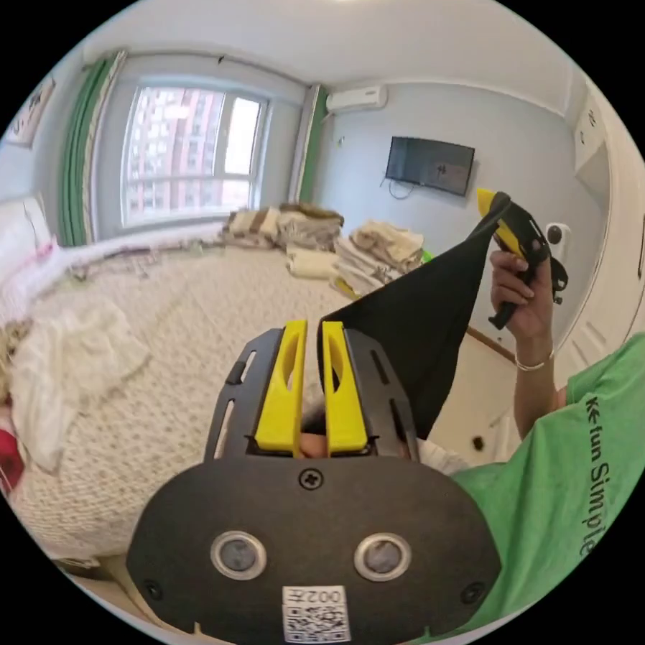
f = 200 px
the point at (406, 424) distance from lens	0.067 meters
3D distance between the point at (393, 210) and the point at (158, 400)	2.750 meters
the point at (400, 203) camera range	2.137 meters
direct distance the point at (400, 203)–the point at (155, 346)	2.675 meters
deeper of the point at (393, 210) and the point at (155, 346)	The point at (393, 210)
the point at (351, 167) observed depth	2.335 meters
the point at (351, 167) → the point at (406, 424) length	3.171 meters
